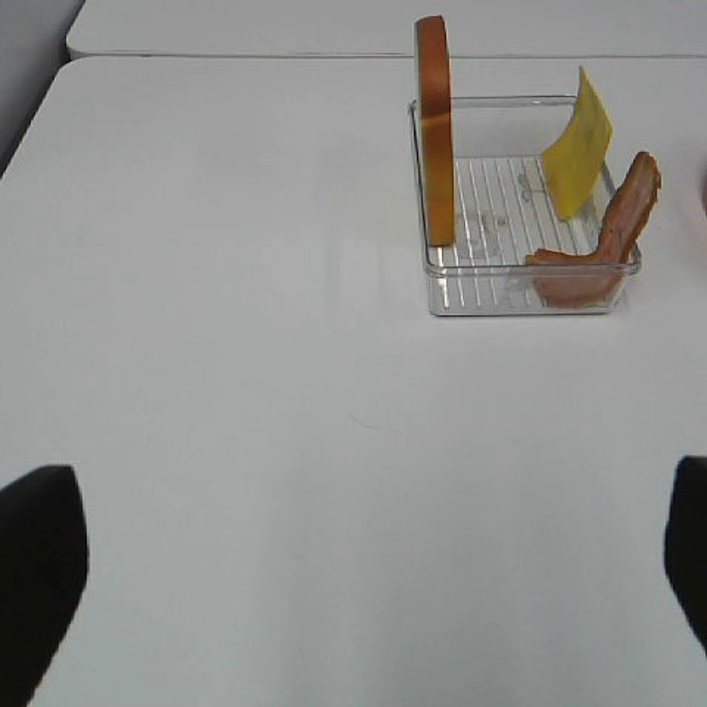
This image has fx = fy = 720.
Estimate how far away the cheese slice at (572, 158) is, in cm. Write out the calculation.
True size ≈ 8.4 cm
Edges: (553, 205), (599, 99)
Apparent size = √((599 - 553)² + (205 - 99)²) = 116 px
Distance from the camera = focal length · true size / apparent size = 720 · 8.4 / 116 = 52.1 cm
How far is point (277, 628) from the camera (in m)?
0.34
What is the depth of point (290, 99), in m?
0.64
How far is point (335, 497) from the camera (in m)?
0.39
